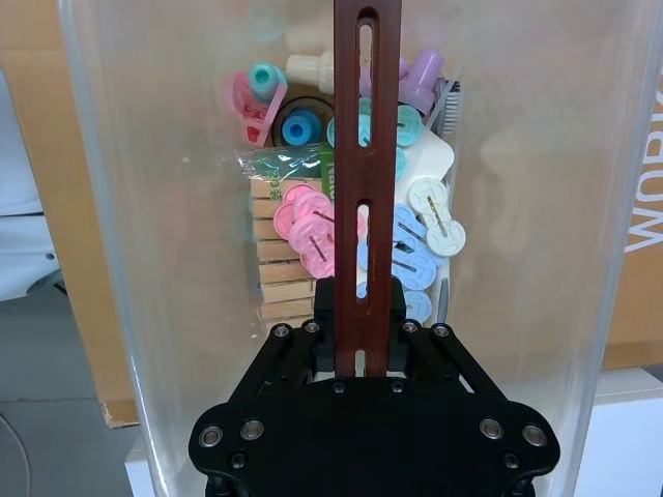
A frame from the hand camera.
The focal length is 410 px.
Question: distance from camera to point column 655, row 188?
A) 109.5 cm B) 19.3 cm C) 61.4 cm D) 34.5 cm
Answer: D)

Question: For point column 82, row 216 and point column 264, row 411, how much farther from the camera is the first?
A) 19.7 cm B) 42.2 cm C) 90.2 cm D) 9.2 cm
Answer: A)

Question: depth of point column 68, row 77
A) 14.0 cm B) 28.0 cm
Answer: B)

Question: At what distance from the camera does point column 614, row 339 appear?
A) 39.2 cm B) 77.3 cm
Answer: A)

